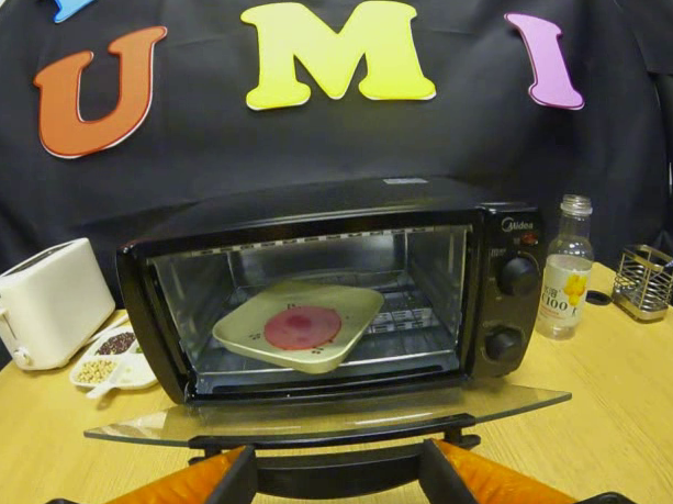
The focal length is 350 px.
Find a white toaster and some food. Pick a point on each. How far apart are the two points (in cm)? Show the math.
White toaster: pixel (49, 303), depth ≈ 35.6 cm
Food: pixel (303, 328), depth ≈ 33.0 cm
Offset in the image plane ≈ 36.1 cm
Depth offset = 35.6 - 33.0 = 2.6 cm
Distance = sqrt(offset in the image plane^2 + depth offset^2) = sqrt(36.1^2 + 2.6^2) = 36.2 cm
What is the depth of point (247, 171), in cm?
53.5
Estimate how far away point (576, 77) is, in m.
0.46
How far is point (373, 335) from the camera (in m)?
0.34
